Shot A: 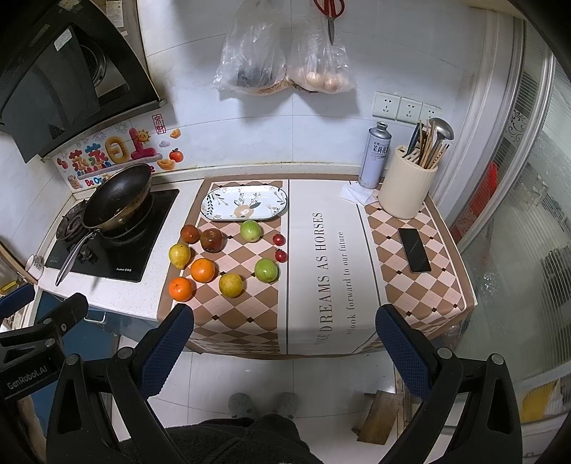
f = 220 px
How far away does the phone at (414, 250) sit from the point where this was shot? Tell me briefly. Roughly 22.4 inches from the viewpoint.
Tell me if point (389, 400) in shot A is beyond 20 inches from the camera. Yes
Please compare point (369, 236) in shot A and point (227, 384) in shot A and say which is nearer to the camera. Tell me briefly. Point (369, 236) in shot A sits closer.
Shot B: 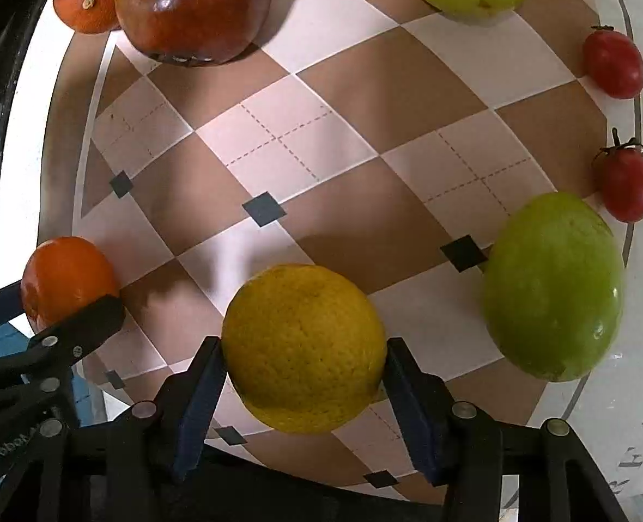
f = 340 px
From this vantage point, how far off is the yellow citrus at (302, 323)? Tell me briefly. Approximately 3.6 inches.
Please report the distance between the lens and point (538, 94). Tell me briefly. Around 4.2 inches.
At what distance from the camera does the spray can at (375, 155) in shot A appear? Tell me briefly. Estimated at 25.1 inches.
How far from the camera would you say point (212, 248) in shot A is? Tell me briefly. Point (212, 248) in shot A sits about 22.6 inches away.
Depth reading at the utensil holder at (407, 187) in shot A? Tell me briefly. Depth: 22.2 inches.
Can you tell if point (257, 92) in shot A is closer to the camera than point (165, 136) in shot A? Yes
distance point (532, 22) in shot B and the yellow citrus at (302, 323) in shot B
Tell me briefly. 6.3 inches
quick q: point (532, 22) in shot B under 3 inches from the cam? No
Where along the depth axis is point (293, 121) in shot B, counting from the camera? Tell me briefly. Somewhere near 5.1 inches.
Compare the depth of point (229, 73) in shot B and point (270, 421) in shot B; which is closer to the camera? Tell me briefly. Point (270, 421) in shot B, by the look of it.
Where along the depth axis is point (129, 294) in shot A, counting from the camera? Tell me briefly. Somewhere near 20.1 inches.
